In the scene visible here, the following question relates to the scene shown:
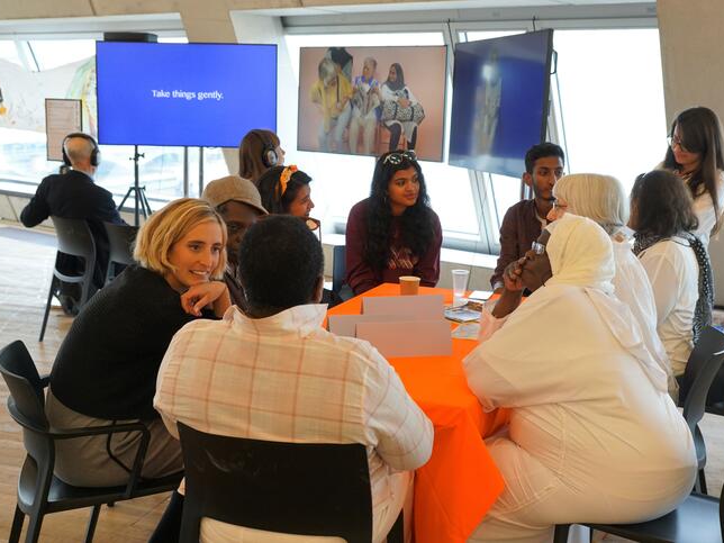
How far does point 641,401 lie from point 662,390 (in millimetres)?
143

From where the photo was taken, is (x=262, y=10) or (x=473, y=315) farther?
(x=262, y=10)

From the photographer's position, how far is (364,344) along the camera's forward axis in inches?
74.9

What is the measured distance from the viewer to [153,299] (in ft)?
8.38

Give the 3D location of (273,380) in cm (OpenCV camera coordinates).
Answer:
(-19, 24, 186)

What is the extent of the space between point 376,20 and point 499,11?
1.28 metres

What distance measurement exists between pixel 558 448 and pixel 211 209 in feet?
4.50

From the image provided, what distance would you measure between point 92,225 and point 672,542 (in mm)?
4691

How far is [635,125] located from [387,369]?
17.0 ft

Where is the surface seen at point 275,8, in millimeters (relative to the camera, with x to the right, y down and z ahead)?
(-740, -2266, 7249)

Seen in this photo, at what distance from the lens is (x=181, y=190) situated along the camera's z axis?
32.8ft

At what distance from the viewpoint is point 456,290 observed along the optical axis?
359cm

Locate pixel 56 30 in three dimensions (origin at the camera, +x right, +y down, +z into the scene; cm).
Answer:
(-365, -288, 1010)

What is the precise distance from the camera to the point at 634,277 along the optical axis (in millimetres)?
2913

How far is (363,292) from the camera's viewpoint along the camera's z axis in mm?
4211

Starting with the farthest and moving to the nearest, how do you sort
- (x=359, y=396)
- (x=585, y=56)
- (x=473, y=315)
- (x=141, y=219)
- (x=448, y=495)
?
(x=141, y=219) > (x=585, y=56) > (x=473, y=315) > (x=448, y=495) > (x=359, y=396)

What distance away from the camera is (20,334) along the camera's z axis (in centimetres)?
603

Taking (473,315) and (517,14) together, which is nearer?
(473,315)

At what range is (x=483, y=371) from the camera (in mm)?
2397

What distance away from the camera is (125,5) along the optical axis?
27.7 feet

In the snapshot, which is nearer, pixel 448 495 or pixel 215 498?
pixel 215 498

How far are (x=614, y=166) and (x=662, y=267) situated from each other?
3575 millimetres

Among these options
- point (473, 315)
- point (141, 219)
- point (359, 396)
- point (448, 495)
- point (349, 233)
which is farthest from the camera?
point (141, 219)
